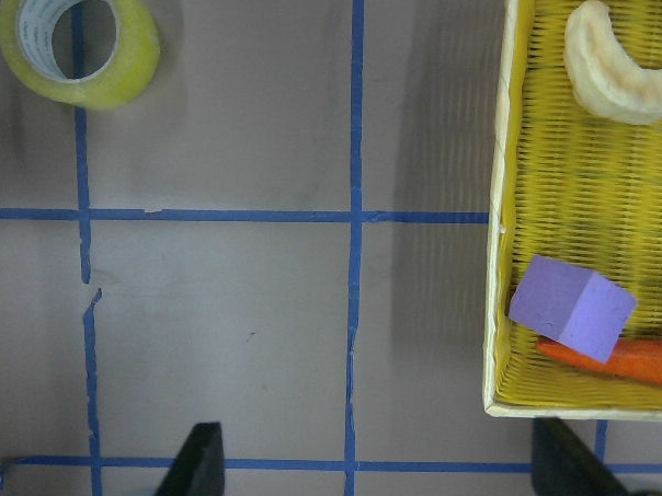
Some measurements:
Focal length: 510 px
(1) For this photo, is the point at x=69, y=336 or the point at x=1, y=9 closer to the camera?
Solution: The point at x=1, y=9
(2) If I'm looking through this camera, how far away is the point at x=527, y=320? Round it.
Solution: 16 inches
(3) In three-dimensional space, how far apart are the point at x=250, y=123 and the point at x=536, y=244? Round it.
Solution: 11 inches
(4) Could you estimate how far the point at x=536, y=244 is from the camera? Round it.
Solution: 18 inches
